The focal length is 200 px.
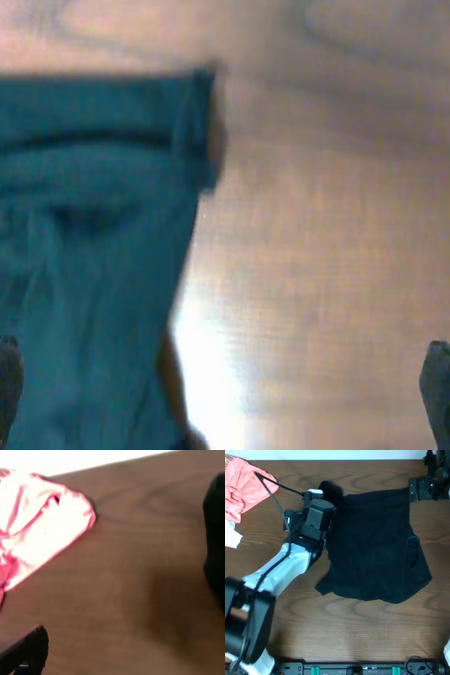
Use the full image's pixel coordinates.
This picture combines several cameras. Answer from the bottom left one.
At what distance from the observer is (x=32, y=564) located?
1.022ft

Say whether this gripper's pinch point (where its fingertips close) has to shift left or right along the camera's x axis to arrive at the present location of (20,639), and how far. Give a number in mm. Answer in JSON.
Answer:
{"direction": "left", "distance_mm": 47}

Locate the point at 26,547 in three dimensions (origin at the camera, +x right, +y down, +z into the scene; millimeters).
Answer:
(-128, -23, 324)

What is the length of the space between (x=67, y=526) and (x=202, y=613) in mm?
217

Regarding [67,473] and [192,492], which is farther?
[67,473]

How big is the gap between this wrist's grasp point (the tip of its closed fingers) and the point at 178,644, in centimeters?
11.8

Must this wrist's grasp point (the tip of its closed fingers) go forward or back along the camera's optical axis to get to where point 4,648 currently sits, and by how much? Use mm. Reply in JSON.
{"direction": "back", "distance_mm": 20}

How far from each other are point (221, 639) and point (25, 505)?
34.0 centimetres

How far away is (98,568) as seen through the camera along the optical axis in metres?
0.268

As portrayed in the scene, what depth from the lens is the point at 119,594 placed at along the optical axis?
0.786 ft

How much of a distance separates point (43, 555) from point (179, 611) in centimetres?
20.6

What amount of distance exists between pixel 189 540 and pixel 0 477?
0.337m

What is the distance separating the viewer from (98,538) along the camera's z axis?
0.956 ft

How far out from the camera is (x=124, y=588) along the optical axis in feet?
0.788

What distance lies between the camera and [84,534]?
0.306 meters

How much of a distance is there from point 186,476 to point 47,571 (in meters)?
0.241

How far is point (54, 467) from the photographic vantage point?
1.270ft

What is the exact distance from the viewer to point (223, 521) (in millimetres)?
220

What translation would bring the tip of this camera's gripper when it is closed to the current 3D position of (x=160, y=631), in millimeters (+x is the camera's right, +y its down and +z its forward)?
(37, 36, 108)

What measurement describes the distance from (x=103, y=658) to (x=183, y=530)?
0.569 ft

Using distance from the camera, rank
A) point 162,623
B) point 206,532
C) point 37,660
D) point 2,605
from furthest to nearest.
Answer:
point 2,605
point 206,532
point 162,623
point 37,660

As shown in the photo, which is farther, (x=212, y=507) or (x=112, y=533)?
(x=112, y=533)

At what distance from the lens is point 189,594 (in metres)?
0.206

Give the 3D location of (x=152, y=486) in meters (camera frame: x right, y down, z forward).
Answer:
(0.060, -0.113, 0.296)

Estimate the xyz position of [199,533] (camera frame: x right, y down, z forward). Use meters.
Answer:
(0.105, -0.035, 0.232)

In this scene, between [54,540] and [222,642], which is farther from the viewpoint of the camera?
[54,540]

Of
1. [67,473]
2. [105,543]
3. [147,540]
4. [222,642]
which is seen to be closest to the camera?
[222,642]
